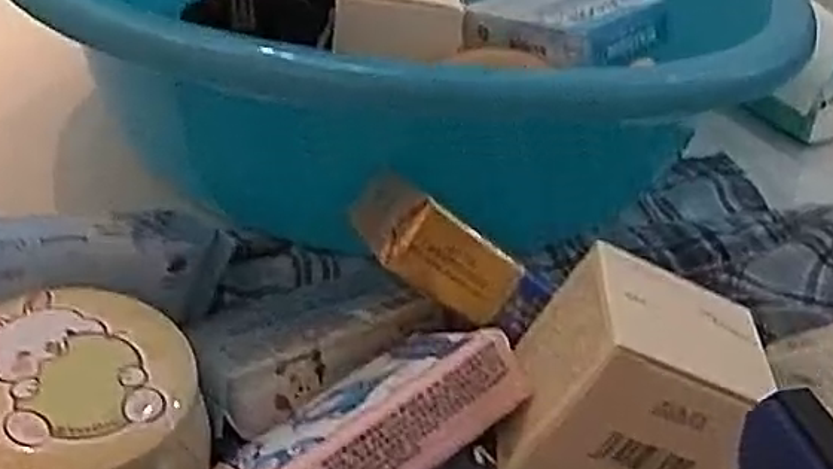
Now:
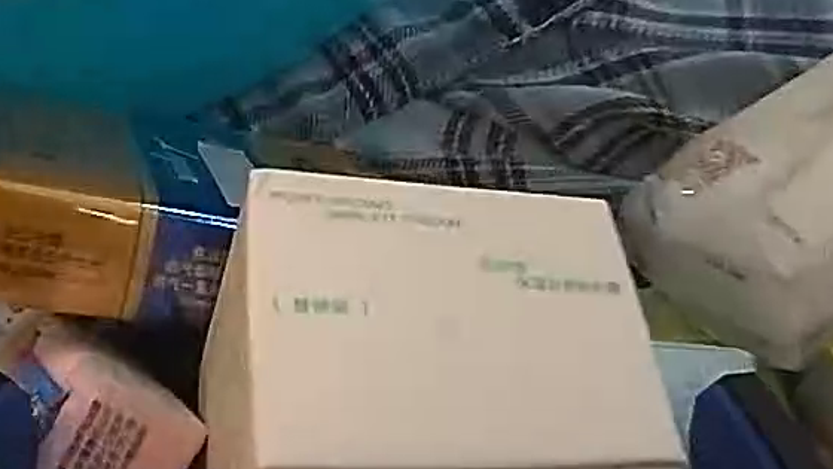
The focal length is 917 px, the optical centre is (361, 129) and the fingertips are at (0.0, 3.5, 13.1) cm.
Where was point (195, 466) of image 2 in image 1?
[525, 400]
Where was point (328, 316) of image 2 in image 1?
[639, 304]
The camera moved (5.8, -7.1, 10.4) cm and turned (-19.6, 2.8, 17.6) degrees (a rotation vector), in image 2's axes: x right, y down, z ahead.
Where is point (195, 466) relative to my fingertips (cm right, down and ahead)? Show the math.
Match in image 1: (525, 400)
Lens distortion: noticeable, but triangulation still works here
With the camera's turn undone = (525, 400) rotated by (19.6, -2.8, -17.6) degrees = (499, 30)
Parallax in y = 30 - 466 = -436 px
Pixels from centre = 30 - 129 = -99 px
Depth = (focal length · move down - pixels from centre · move ahead) / parallax = (917 · (-7.1) - (-99) · 10.4) / (-436) = (-6510.7 - (-1029.6)) / (-436) = -5481.1 / (-436) = 12.6 cm
Right of the camera ≈ -2.4 cm
Down from the camera ≈ 4.9 cm
Offset = (right, down, depth) - fingertips = (-2.4, 4.9, 12.6) - (0.0, 3.5, 13.1) = (-2.4, 1.4, -0.5) cm
Between the fingers? maybe
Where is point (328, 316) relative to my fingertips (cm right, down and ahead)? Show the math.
Match in image 1: (639, 304)
Lens distortion: small
With the camera's turn undone = (639, 304) rotated by (19.6, -2.8, -17.6) degrees = (585, -94)
Parallax in y = -94 - 316 = -410 px
Pixels from centre = -94 - 129 = -223 px
Depth = (focal length · move down - pixels from centre · move ahead) / parallax = (917 · (-7.1) - (-223) · 10.4) / (-410) = (-6510.7 - (-2319.2)) / (-410) = -4191.5 / (-410) = 10.2 cm
Right of the camera = (x - centre x) · depth / focal length = (328 - 361) · 10.2 / 917 = -0.4 cm
Down from the camera = (y - centre y) · depth / focal length = (316 - 129) · 10.2 / 917 = 2.1 cm
Offset = (right, down, depth) - fingertips = (-0.4, 2.1, 10.2) - (0.0, 3.5, 13.1) = (-0.4, -1.4, -2.9) cm
Between the fingers? no
